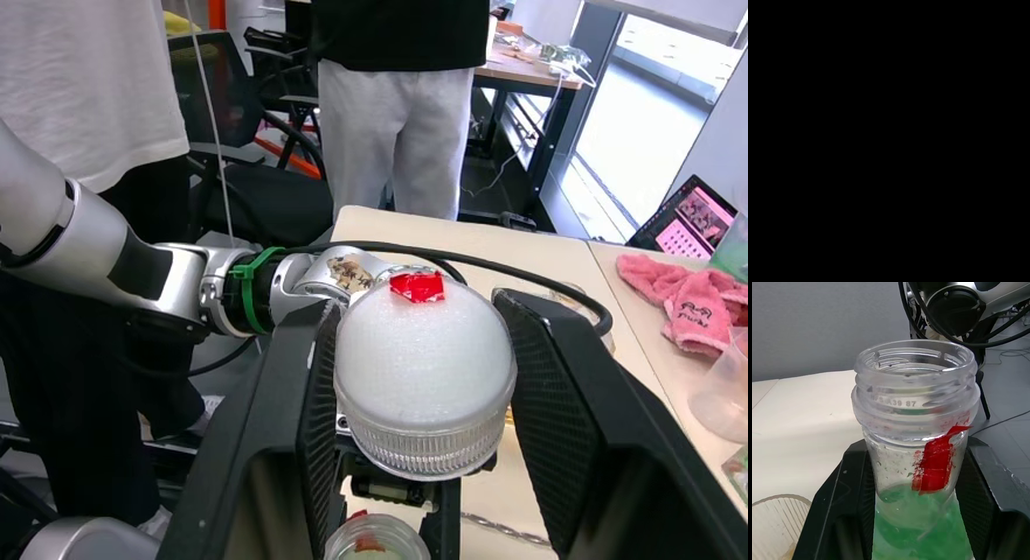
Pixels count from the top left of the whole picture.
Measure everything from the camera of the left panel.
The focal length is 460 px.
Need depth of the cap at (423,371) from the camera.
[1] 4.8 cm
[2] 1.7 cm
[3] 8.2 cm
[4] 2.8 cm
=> [3] 8.2 cm
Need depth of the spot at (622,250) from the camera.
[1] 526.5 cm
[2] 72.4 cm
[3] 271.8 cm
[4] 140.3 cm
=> [2] 72.4 cm
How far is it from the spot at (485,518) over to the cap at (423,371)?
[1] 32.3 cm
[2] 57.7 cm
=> [1] 32.3 cm
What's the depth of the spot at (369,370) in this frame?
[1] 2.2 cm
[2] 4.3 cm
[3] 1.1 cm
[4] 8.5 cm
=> [4] 8.5 cm
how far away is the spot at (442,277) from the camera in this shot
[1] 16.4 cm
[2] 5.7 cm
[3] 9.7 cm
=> [3] 9.7 cm
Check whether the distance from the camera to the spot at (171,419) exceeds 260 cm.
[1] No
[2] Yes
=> [1] No
